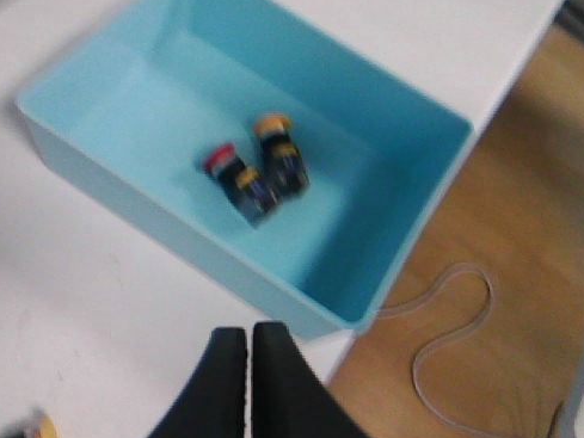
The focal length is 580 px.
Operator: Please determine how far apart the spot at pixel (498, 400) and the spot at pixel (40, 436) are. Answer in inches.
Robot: Approx. 47.7 inches
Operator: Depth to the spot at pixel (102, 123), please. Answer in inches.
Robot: Approx. 21.4 inches
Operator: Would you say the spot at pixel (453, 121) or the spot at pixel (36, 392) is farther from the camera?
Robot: The spot at pixel (453, 121)
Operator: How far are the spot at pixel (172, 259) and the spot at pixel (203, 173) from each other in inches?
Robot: Approx. 3.6 inches
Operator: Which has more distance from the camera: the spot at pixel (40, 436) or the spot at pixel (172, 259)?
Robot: The spot at pixel (172, 259)
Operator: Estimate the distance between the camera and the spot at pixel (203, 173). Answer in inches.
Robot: Approx. 21.7 inches
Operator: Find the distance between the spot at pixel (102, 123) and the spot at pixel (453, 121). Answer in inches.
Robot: Approx. 12.8 inches
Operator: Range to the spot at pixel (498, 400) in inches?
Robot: Approx. 55.2 inches
